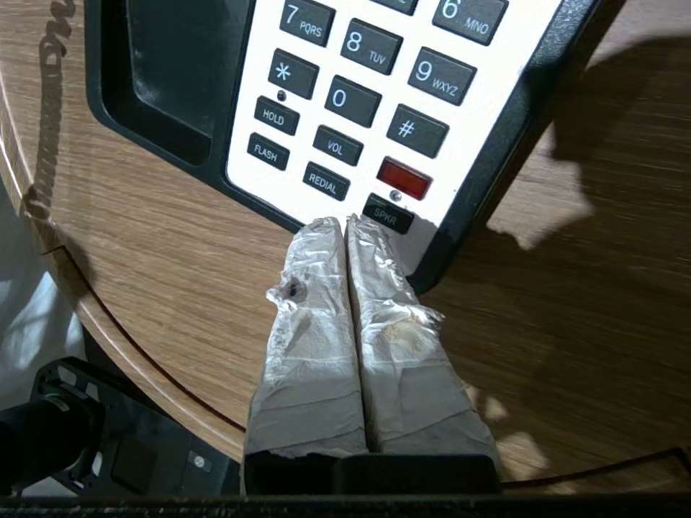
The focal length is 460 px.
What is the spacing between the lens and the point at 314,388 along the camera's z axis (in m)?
0.080

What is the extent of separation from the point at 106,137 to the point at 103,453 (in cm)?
42.4

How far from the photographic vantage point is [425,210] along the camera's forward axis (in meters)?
0.132

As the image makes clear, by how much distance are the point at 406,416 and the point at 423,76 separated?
0.082 metres

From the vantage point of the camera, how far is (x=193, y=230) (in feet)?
0.667

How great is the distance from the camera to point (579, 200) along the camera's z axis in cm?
14.4

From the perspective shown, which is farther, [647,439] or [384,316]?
[647,439]

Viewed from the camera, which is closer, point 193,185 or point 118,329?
point 193,185

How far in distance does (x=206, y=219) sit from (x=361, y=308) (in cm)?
12.3

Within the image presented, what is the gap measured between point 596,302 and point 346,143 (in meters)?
0.093

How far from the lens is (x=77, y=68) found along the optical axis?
0.198 m

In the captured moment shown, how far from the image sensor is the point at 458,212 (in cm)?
12.9

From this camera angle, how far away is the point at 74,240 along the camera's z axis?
237 millimetres

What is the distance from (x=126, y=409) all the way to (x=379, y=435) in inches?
19.21

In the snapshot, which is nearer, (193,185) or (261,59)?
(261,59)

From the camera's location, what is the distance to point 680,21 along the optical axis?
121mm

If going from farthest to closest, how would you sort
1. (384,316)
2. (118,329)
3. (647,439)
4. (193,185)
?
(118,329), (193,185), (647,439), (384,316)

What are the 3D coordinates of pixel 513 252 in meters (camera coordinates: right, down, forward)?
(0.054, -0.002, 0.157)

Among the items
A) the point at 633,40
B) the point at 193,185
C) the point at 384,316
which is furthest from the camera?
the point at 193,185

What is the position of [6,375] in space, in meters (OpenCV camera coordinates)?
(-0.449, 0.155, 0.566)

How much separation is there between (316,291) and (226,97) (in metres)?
0.078

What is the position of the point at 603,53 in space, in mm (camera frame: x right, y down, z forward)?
(69, -55, 130)

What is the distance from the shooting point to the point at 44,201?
0.768ft
